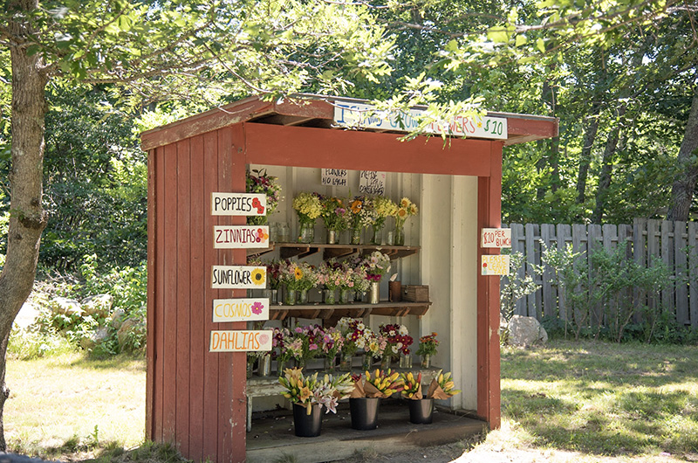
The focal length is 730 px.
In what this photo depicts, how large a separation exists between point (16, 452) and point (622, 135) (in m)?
12.4

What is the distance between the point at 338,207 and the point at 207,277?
65.9 inches

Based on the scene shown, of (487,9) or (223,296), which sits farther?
(487,9)

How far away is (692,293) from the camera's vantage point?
11.4 metres

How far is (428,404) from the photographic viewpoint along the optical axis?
604 cm

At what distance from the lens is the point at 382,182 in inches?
275

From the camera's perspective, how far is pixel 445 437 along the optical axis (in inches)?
231

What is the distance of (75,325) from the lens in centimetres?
1023

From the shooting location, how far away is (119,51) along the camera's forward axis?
4125mm

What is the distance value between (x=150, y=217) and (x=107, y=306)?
16.5 ft

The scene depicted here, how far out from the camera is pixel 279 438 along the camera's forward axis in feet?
18.0

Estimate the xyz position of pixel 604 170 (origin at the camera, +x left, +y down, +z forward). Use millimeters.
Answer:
(-5046, -1199, 14492)

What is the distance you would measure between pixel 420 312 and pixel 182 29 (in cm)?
363

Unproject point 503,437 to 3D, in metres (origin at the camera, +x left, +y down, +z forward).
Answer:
(-1.25, 1.66, 5.92)

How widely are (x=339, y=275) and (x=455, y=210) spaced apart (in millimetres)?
1197

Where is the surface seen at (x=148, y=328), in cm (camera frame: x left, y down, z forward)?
(160, 77, 586)

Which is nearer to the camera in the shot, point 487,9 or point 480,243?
point 480,243

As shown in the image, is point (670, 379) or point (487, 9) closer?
point (670, 379)

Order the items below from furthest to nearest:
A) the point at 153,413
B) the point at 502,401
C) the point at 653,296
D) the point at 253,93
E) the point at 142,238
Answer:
the point at 142,238, the point at 653,296, the point at 502,401, the point at 153,413, the point at 253,93

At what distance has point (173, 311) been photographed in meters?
5.60

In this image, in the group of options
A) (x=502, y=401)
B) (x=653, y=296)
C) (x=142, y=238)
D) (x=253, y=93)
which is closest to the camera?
(x=253, y=93)

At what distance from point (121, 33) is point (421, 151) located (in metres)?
2.52

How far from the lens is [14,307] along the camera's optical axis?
16.6 ft
